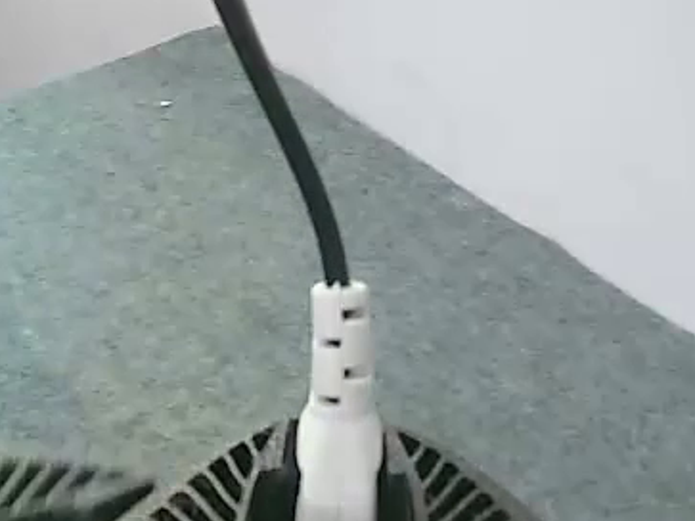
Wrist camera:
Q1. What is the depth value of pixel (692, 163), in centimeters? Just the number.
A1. 47.4

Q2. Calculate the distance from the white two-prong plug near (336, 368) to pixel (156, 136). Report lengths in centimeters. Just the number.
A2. 55.6

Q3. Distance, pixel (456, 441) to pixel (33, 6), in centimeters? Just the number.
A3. 80.2

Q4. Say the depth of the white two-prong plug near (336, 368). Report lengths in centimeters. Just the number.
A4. 11.2

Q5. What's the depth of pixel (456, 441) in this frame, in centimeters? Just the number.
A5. 45.6

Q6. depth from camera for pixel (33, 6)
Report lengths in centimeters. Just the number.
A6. 102.1

